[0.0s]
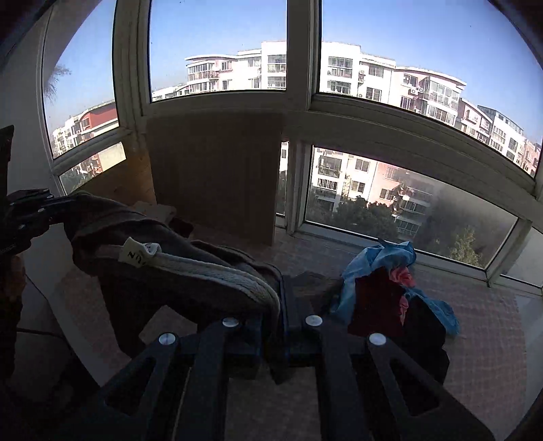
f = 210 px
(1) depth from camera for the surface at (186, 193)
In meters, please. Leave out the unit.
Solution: 0.702
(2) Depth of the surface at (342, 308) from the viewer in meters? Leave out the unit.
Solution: 0.413
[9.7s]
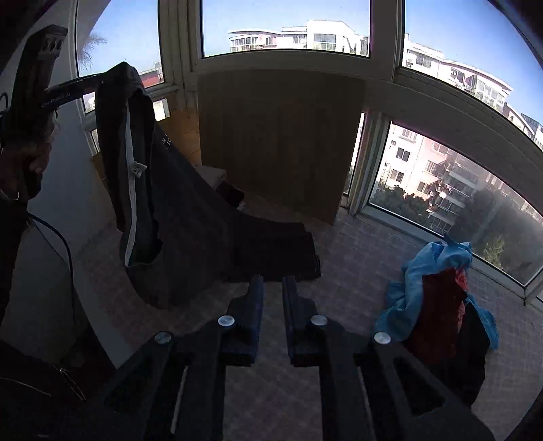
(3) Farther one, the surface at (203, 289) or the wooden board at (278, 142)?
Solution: wooden board at (278, 142)
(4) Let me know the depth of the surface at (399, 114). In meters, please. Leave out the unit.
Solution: 0.354
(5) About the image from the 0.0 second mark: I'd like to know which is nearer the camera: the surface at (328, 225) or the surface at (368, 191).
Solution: surface at (368, 191)
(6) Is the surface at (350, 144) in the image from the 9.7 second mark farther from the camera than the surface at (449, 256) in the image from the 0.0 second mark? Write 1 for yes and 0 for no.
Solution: 0
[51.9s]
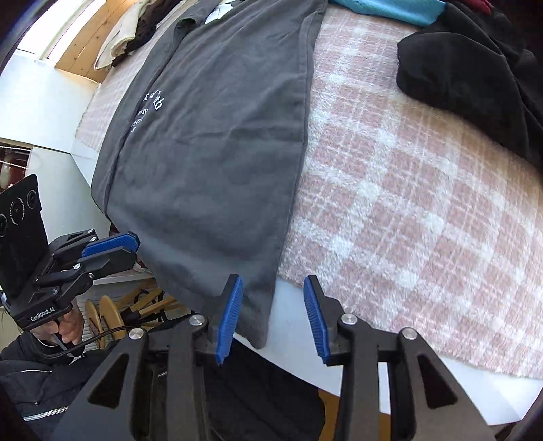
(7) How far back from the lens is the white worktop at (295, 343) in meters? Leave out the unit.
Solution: 0.111
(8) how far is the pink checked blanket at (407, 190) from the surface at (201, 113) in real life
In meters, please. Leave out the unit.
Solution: 0.167
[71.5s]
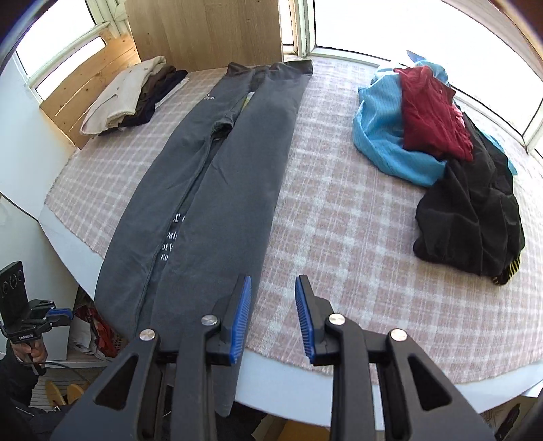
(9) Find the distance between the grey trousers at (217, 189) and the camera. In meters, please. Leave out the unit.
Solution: 0.258
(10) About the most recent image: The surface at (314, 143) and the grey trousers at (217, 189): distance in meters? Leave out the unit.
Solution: 0.153
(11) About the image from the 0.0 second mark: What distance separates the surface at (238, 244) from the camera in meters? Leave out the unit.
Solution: 0.678
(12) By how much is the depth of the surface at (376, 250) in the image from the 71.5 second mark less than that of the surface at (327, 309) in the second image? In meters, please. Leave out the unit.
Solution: 0.191
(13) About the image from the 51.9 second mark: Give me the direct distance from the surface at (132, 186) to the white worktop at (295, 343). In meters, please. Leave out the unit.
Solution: 0.217
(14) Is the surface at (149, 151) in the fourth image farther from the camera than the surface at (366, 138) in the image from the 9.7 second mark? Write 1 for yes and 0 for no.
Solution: 0
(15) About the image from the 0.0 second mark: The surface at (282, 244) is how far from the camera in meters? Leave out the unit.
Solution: 0.677
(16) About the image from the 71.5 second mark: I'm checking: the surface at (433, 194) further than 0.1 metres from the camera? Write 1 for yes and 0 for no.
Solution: 1
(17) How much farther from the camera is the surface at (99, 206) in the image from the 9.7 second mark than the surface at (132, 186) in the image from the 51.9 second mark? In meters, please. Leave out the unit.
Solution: 0.361
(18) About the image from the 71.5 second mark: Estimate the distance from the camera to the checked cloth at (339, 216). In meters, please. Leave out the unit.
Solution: 0.231
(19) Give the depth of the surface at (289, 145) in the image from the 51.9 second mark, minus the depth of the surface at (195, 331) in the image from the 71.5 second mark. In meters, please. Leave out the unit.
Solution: 0.051
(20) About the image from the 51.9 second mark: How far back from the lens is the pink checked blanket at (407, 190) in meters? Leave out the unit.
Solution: 0.091
